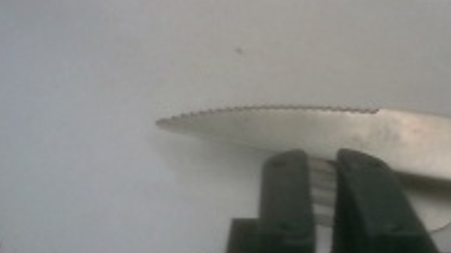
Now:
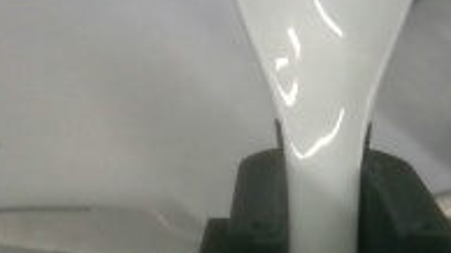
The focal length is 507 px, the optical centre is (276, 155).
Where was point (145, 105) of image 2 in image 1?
[413, 16]
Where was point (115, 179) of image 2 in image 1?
[383, 93]
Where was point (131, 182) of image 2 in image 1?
[403, 97]
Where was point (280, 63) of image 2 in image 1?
moved
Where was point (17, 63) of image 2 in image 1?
out of view
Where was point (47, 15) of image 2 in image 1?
out of view
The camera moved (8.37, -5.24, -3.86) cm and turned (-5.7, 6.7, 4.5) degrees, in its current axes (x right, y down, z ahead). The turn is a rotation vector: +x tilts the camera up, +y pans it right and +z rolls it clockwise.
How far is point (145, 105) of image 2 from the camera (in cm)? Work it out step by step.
Match in image 1: (413, 16)
Lens distortion: small
With the camera's turn undone = (413, 16) rotated by (5.7, -6.7, -4.5) degrees = (341, -44)
Shift in x = 341 − 145 = 196 px
Pixels from centre = 341 − 276 = 65 px
Depth = (focal length × move right − pixels from centre × move ahead) / shift = (507 × 8.37 − 65 × (-3.86)) / 196 = (4243.59 − (-250.9)) / 196 = 4494.49 / 196 = 22.9 cm
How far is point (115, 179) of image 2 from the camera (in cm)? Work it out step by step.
Match in image 1: (383, 93)
Lens distortion: small
With the camera's turn undone = (383, 93) rotated by (5.7, -6.7, -4.5) degrees = (317, 37)
Shift in x = 317 − 115 = 202 px
Pixels from centre = 317 − 276 = 41 px
Depth = (focal length × move right − pixels from centre × move ahead) / shift = (507 × 8.37 − 41 × (-3.86)) / 202 = (4243.59 − (-158.26)) / 202 = 4401.85 / 202 = 21.8 cm
